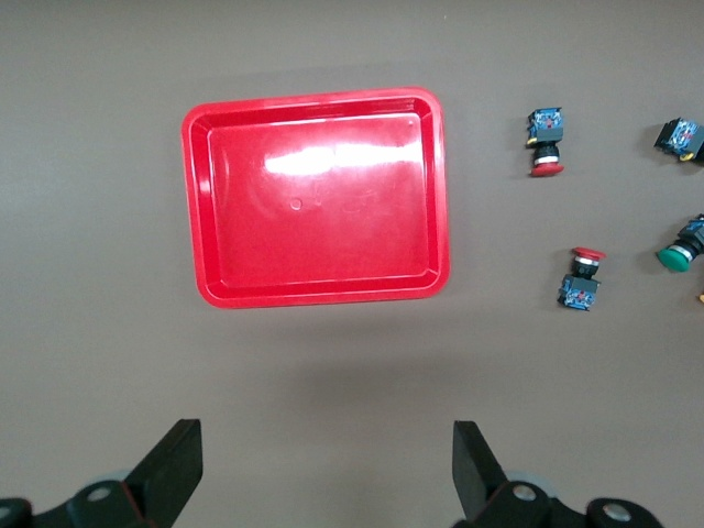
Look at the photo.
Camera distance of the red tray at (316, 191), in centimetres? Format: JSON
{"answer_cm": 56.5}
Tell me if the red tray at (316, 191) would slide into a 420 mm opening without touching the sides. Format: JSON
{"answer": true}
